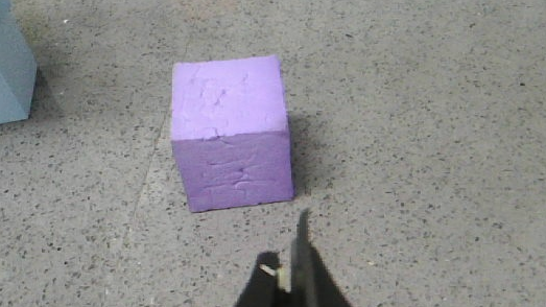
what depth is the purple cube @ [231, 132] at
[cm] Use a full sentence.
Seen from the camera, the purple cube @ [231, 132] lies at a depth of 25.0 centimetres.

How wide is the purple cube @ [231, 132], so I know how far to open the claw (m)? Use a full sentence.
The purple cube @ [231, 132] has a width of 0.057 metres.

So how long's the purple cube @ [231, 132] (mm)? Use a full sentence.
From one end to the other, the purple cube @ [231, 132] is roughly 81 millimetres.

